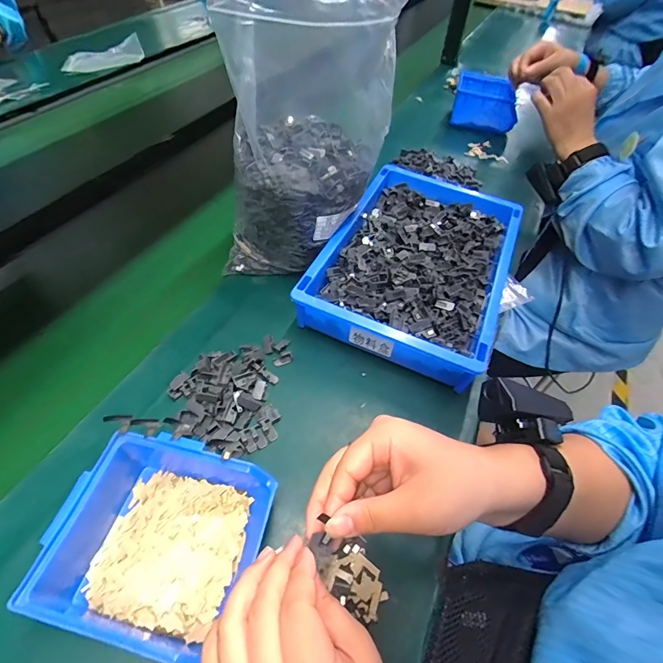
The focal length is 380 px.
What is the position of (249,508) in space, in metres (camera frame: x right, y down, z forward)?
(-0.069, 0.148, 0.318)

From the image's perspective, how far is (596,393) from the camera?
1.396m

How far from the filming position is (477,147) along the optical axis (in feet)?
2.538

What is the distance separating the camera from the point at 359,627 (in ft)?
0.698

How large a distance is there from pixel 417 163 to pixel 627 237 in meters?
0.364

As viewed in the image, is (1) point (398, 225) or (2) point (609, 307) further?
(2) point (609, 307)

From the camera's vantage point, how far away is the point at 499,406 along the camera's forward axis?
271 millimetres

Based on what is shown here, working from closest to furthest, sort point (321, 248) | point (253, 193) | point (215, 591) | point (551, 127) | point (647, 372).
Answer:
point (215, 591)
point (253, 193)
point (321, 248)
point (551, 127)
point (647, 372)

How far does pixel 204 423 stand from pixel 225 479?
66 mm

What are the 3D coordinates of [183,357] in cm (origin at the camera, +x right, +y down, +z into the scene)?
(-17.0, 3.0, 43.6)

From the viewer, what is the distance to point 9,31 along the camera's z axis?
103.7cm

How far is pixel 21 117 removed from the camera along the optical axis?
32.74 inches

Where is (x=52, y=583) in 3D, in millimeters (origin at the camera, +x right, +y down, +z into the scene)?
(-208, 188, 283)

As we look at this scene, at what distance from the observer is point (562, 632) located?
211 mm

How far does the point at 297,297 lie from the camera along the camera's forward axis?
40.2cm

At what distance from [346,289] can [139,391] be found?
0.253 meters

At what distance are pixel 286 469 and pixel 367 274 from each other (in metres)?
0.240

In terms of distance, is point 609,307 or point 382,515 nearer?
point 382,515

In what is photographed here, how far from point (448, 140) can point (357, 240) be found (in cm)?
45.0

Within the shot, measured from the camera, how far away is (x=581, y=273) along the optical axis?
2.102 ft

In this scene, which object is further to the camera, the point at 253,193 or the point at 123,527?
the point at 253,193

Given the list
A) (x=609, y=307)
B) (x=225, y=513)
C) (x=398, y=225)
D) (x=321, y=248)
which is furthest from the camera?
(x=609, y=307)

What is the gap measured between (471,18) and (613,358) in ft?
5.623
